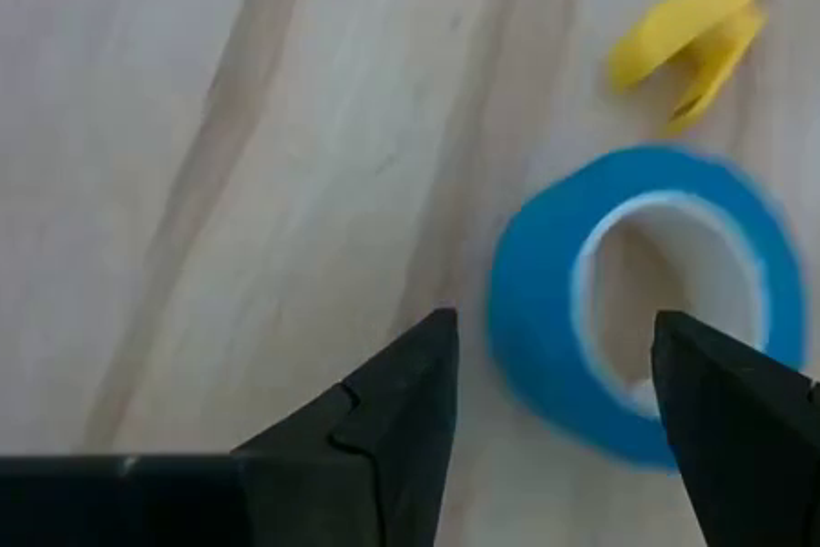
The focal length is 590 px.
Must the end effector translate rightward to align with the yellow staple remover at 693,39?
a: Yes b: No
a

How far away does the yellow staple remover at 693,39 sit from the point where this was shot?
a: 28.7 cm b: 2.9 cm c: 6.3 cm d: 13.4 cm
d

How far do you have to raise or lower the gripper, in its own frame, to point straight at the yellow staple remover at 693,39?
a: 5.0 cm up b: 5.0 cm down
a

